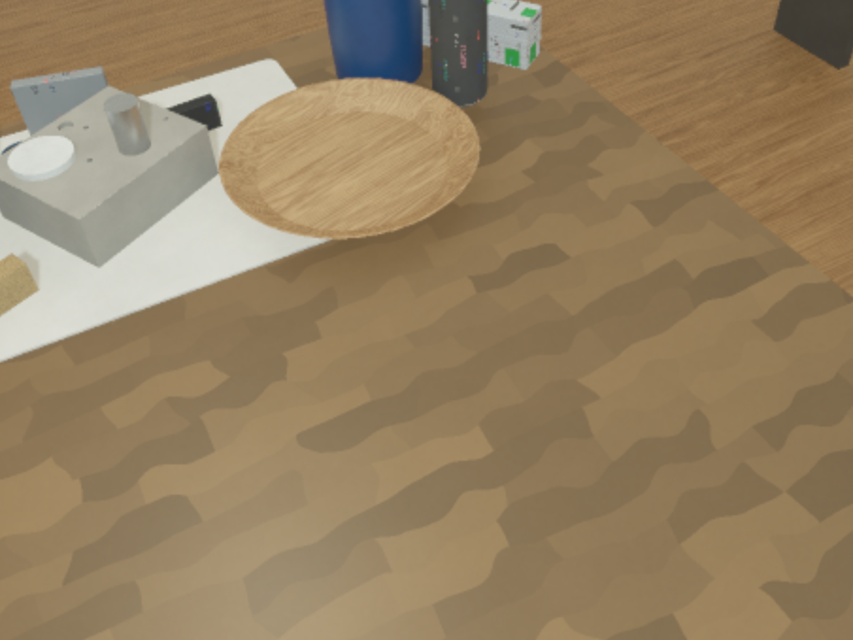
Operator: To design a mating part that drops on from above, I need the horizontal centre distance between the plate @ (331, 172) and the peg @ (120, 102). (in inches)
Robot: ~6.9 in
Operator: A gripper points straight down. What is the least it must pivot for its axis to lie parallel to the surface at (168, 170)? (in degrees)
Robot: ~0 degrees
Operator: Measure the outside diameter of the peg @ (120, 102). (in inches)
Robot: ~1.0 in
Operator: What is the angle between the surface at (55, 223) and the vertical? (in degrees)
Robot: ~0 degrees
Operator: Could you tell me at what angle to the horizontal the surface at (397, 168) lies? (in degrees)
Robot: ~0 degrees
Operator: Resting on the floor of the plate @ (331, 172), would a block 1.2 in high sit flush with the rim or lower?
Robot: No
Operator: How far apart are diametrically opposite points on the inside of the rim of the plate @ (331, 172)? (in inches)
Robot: ~8.7 in
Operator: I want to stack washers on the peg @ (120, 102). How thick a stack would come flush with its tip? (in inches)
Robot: ~1.7 in
